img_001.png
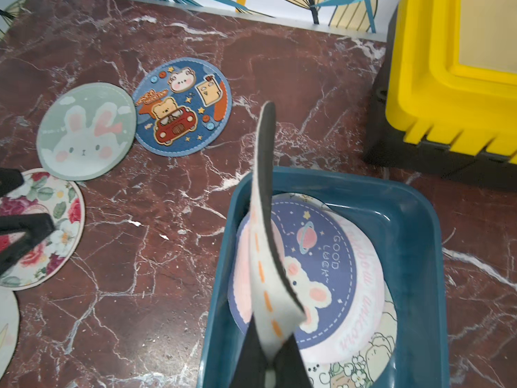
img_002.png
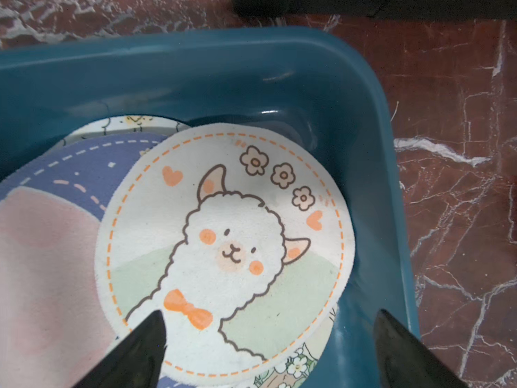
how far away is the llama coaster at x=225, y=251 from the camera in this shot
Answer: 165 mm
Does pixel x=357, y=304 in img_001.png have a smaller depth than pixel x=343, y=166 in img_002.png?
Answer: no
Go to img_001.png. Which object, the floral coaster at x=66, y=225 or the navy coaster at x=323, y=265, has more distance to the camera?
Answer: the floral coaster
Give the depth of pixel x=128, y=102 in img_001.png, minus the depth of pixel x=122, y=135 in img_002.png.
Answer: 256 mm
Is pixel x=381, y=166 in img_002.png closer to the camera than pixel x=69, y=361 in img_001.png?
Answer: yes
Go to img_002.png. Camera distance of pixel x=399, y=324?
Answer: 81 mm
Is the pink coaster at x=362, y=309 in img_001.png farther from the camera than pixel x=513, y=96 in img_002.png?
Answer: yes
